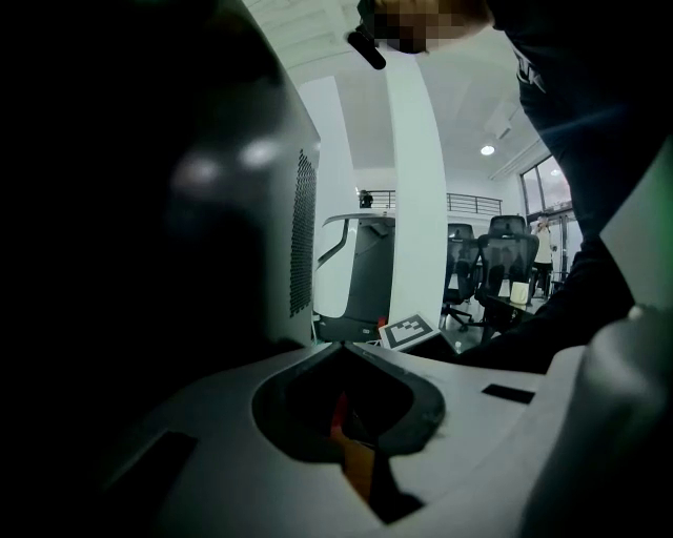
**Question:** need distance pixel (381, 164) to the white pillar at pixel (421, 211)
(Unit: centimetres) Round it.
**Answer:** 630 cm

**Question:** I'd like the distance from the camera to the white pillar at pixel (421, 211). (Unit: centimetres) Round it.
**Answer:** 61 cm

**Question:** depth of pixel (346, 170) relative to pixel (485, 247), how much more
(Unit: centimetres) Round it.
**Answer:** 165 cm

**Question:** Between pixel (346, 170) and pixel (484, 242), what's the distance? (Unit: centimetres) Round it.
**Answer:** 261 cm

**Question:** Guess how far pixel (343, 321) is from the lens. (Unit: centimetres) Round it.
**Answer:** 117 cm

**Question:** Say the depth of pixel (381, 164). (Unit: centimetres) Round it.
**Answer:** 552 cm

